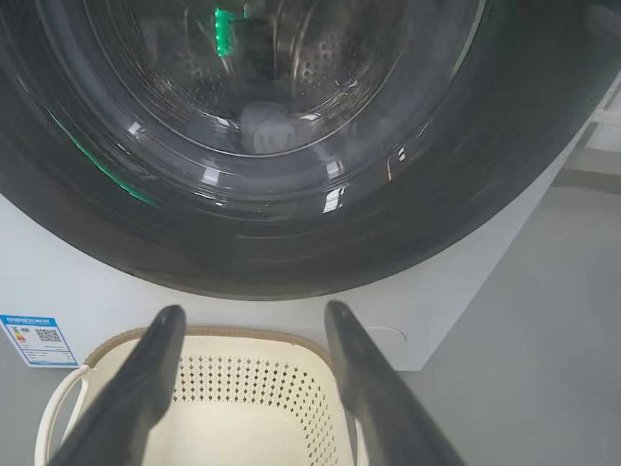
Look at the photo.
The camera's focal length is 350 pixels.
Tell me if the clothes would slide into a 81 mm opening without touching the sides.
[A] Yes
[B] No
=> A
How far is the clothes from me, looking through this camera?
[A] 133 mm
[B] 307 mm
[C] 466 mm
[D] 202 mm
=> B
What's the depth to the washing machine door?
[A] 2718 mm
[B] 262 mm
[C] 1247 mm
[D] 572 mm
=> B
